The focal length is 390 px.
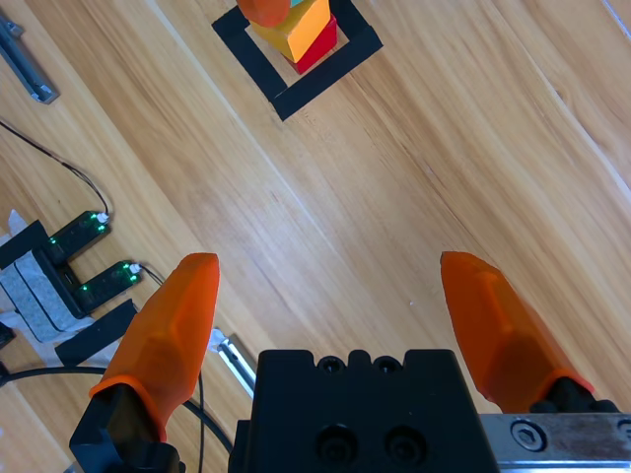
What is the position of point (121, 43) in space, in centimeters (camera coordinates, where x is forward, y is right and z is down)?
(32.8, -16.6, -17.3)

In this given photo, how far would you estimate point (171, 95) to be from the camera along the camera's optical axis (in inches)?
12.92

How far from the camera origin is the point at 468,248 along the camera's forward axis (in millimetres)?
318

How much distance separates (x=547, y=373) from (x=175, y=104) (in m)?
0.331

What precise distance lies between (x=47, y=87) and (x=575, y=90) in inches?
17.07

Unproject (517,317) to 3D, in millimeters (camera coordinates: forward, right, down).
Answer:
(103, 54, 20)

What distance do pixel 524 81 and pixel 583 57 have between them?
48 mm

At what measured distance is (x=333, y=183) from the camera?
32.3 cm

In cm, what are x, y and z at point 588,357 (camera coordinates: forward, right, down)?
(31.7, 22.6, 9.3)

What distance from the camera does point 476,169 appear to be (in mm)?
314

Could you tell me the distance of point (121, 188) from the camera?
33.6 cm

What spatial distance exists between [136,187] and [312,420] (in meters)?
0.319

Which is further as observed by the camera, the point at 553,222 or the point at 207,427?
the point at 207,427

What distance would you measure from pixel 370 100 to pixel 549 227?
0.179m

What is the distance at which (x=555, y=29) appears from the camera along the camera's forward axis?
0.302 meters

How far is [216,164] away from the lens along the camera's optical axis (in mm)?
329

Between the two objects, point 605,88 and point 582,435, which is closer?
point 582,435

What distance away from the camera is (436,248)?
320 mm

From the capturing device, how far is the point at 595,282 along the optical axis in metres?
0.312

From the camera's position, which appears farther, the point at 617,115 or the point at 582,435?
the point at 617,115

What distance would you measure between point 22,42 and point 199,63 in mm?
160
